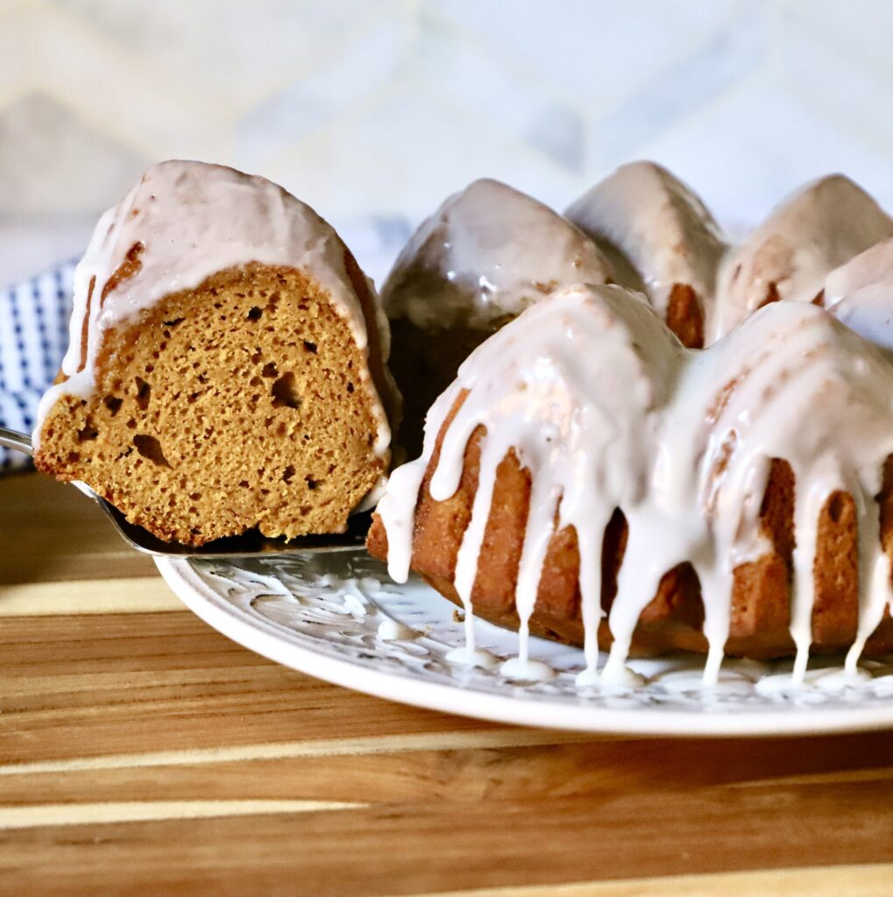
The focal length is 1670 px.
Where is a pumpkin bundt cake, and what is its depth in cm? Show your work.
Position in the image: (220, 363)
Edge pixels: (177, 161), (263, 533)
Size in the image = √((263 − 177)² + (533 − 161)²) = 382 px
Actual size ≈ 9.0 cm
Depth = focal length × actual size ÷ size in the image = 1670 × 9.0 ÷ 382 = 39.3 cm
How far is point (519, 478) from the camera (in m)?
0.345
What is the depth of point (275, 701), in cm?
35.0
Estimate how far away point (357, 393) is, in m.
0.397
